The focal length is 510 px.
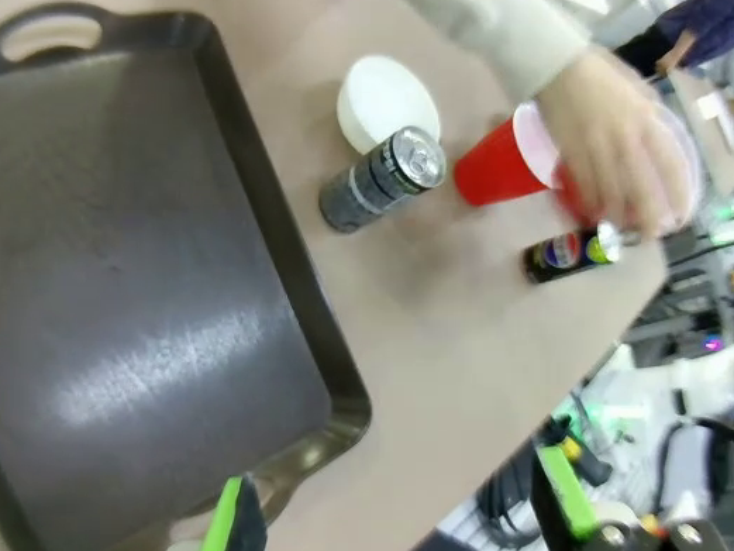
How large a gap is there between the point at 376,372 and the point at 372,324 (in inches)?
1.68

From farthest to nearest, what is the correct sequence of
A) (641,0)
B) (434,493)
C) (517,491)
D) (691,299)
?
(641,0), (691,299), (517,491), (434,493)

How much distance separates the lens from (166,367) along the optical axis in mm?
329

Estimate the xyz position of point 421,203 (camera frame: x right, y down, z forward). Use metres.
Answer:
(0.058, -0.075, 0.531)

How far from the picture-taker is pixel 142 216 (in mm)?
344

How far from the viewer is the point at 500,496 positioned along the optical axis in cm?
68.3

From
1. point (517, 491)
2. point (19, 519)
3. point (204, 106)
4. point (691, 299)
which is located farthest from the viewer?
point (691, 299)

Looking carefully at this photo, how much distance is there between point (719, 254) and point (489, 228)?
2.132 m

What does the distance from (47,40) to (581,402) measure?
3.124 ft

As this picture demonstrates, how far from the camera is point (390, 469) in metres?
0.422

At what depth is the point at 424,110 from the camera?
49.5 centimetres

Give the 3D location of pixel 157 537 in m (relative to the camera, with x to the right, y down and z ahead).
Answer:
(-0.141, 0.175, 0.291)

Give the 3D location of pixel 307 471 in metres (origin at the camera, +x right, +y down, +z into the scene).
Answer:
(-0.043, 0.143, 0.353)

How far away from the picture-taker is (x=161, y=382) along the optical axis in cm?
32.4

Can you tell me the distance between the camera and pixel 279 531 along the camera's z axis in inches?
13.65

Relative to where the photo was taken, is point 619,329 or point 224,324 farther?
point 619,329

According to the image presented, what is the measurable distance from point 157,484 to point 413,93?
1.372ft

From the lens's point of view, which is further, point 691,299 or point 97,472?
point 691,299

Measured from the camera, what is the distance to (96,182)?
328 mm

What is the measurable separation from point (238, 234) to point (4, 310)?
0.611 ft

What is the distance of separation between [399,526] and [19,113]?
1.487 ft

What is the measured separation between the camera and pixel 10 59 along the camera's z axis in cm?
29.6

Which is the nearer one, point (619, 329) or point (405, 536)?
point (405, 536)
